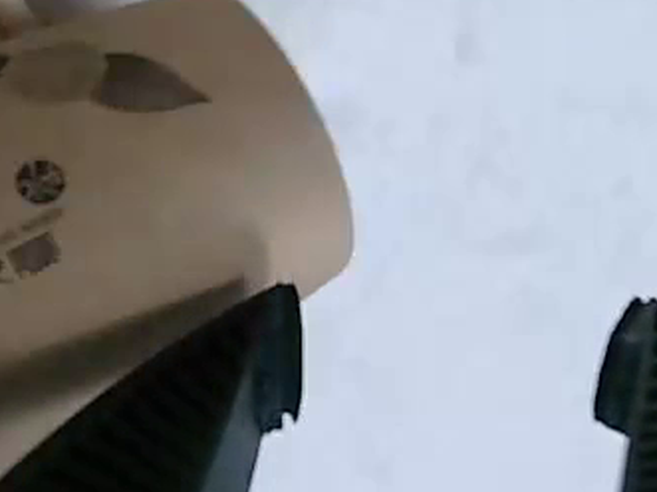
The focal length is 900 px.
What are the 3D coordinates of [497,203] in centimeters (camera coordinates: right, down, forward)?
(4.0, -1.0, 21.2)

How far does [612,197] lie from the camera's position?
0.228 meters

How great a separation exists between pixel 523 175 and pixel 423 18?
4.8 cm

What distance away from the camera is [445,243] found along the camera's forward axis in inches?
8.22

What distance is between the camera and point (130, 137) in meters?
0.118

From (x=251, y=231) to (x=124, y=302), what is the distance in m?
0.019

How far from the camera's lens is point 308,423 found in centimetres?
20.8

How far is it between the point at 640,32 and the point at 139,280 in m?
0.149

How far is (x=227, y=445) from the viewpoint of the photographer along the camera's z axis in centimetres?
10.8

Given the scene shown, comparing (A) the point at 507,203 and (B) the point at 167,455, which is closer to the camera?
(B) the point at 167,455

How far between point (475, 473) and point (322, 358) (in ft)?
0.202

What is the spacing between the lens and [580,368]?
9.54 inches

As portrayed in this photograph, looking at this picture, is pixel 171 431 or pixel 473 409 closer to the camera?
pixel 171 431

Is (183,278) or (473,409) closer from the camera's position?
(183,278)

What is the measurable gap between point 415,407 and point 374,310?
0.100ft

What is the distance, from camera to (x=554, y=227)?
222mm

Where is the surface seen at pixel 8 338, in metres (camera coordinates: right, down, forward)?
(-0.039, 0.011, 0.111)

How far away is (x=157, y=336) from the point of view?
122mm

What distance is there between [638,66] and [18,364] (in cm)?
16.5

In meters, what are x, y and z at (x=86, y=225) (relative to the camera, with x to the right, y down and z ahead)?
(-0.031, -0.003, 0.114)

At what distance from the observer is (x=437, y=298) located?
0.699 ft
